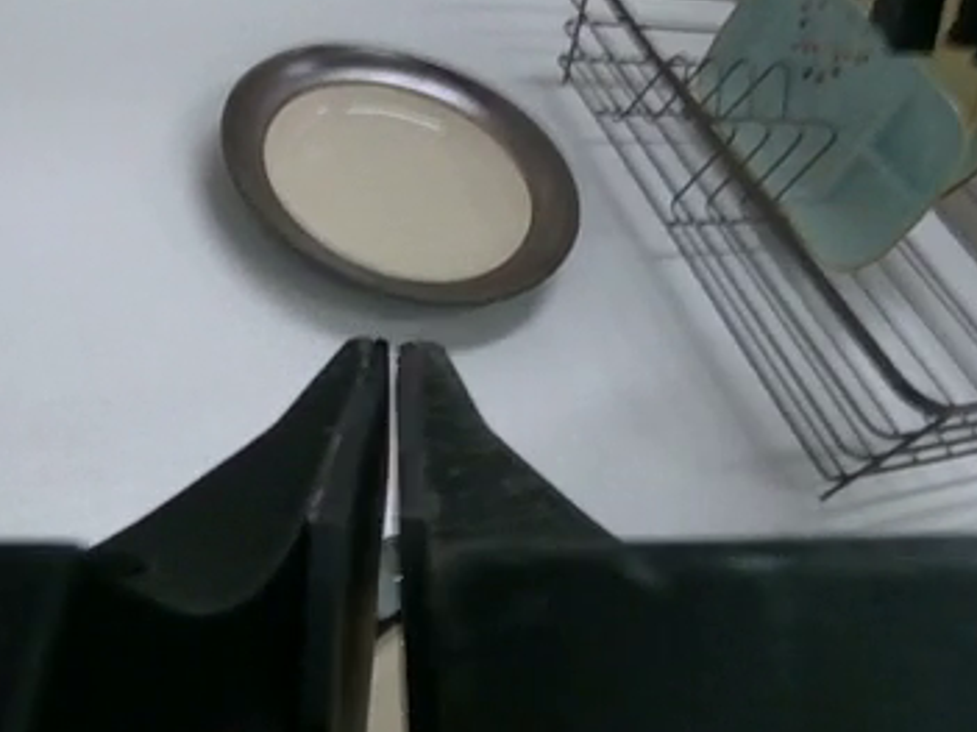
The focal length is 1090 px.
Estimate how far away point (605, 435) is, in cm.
58.5
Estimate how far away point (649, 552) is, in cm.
3.4
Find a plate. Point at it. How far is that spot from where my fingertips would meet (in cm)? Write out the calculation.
Where the fingertips would meet: at (388, 357), depth ~ 14.9 cm
Plate: at (402, 173), depth ~ 66.7 cm
Forward = object depth - fingertip depth = 66.7 - 14.9 = 51.8 cm
Right of the fingertips ~ -1.2 cm
Down from the fingertips ~ -5.6 cm
Distance = sqrt(forward**2 + right**2 + down**2) = sqrt(51.8**2 + (-1.2)**2 + (-5.6)**2) = 52.1 cm
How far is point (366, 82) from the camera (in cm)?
70.6
